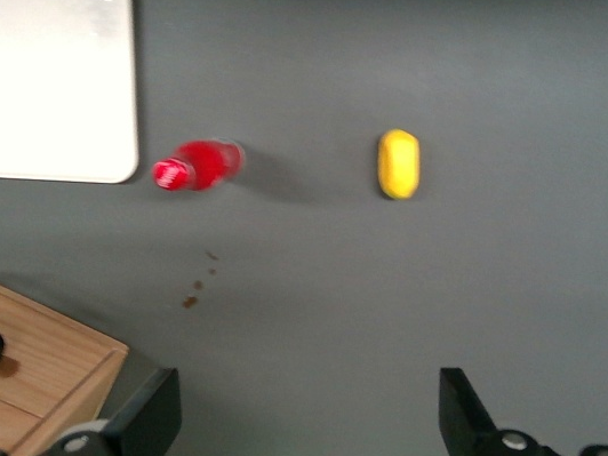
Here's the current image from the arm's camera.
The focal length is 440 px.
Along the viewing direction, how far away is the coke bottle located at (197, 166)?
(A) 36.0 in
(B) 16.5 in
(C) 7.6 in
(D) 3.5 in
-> B
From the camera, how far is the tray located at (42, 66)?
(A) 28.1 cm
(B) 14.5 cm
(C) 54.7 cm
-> C
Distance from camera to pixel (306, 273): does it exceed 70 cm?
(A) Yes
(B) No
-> B
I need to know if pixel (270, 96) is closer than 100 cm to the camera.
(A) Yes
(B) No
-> A
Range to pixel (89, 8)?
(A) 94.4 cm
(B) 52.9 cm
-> B
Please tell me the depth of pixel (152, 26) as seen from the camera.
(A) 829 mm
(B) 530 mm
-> B
